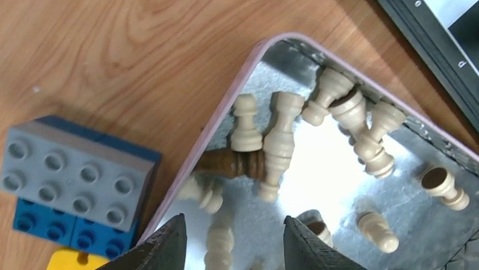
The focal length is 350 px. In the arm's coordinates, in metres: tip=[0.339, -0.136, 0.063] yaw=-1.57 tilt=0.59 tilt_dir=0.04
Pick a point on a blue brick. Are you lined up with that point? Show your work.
Blue brick: at (41, 222)
Spot straight below the gripper: (236, 187)
Gap right in the image: about -0.105 m
Gap up in the image: about -0.017 m
Image right, in the arm's axes = (cos(yaw), sin(yaw)) = (cos(-1.57), sin(-1.57)) = (0.001, -1.000)
Image up, in the arm's axes = (-sin(yaw), cos(yaw)) = (1.000, 0.001)
Move = gap right * image right + gap up * image up = -0.105 * (0.001, -1.000) + (-0.017) * (1.000, 0.001) = (-0.017, 0.105) m
New position = tip + move = (0.339, -0.136) + (-0.017, 0.105) = (0.322, -0.031) m
Distance to move = sqrt((-0.017)^2 + 0.105^2) = 0.106 m
Lined up (within 0.02 m)? 0.106 >= 0.02, so no
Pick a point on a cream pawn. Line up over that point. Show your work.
Cream pawn: at (280, 144)
Spot straight below the gripper: (236, 187)
Gap right in the image: about 0.022 m
Gap up in the image: about 0.029 m
Image right, in the arm's axes = (cos(yaw), sin(yaw)) = (cos(-1.57), sin(-1.57)) = (0.001, -1.000)
Image up, in the arm's axes = (-sin(yaw), cos(yaw)) = (1.000, 0.001)
Move = gap right * image right + gap up * image up = 0.022 * (0.001, -1.000) + 0.029 * (1.000, 0.001) = (0.029, -0.022) m
New position = tip + move = (0.339, -0.136) + (0.029, -0.022) = (0.368, -0.158) m
Distance to move = sqrt(0.029^2 + (-0.022)^2) = 0.036 m
Lined up before moving (within 0.02 m)? 0.036 >= 0.02, so no
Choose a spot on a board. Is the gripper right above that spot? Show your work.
Board: at (440, 17)
Spot straight below the gripper: (236, 187)
Gap right in the image: about 0.091 m
Gap up in the image: about 0.089 m
Image right, in the arm's axes = (cos(yaw), sin(yaw)) = (cos(-1.57), sin(-1.57)) = (0.001, -1.000)
Image up, in the arm's axes = (-sin(yaw), cos(yaw)) = (1.000, 0.001)
Move = gap right * image right + gap up * image up = 0.091 * (0.001, -1.000) + 0.089 * (1.000, 0.001) = (0.089, -0.091) m
New position = tip + move = (0.339, -0.136) + (0.089, -0.091) = (0.428, -0.227) m
Distance to move = sqrt(0.089^2 + (-0.091)^2) = 0.127 m
Lined up (within 0.02 m)? 0.127 >= 0.02, so no
